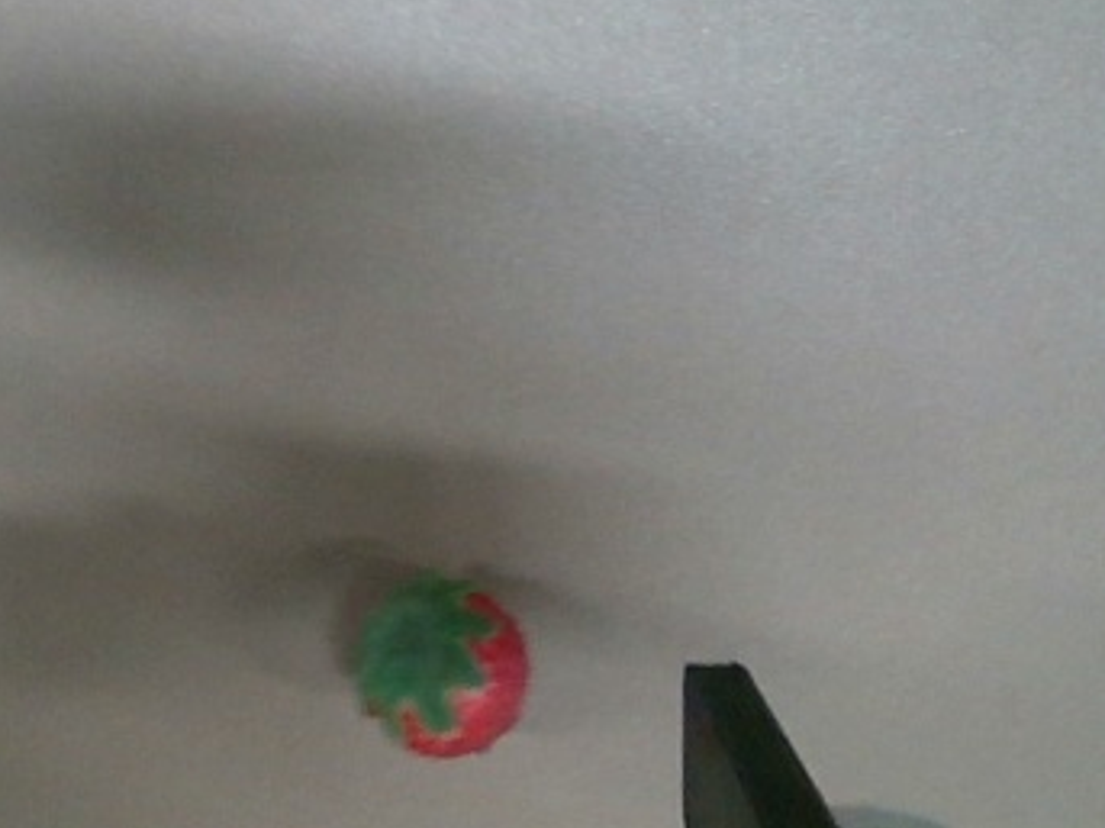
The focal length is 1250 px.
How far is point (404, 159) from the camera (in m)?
0.23
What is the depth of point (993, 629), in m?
0.24
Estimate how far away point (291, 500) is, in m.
0.24
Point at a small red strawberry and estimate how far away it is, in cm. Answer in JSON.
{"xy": [439, 649], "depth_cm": 21.8}
